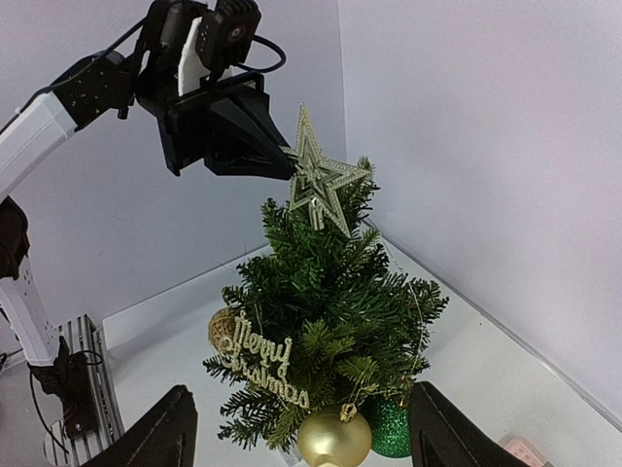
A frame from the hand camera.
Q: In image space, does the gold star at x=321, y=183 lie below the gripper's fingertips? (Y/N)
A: N.
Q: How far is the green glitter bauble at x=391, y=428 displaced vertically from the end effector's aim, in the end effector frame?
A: Down by 17 cm.
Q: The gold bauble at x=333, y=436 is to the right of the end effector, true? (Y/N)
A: Y.
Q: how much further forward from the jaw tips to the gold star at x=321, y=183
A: 15 cm.
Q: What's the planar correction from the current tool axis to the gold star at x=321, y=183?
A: Right by 1 cm and up by 2 cm.
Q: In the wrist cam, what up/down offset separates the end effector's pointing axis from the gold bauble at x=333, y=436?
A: Down by 13 cm.
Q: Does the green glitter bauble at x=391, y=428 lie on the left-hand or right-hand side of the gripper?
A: Right.
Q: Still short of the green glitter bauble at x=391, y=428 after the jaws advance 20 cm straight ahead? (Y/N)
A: N.
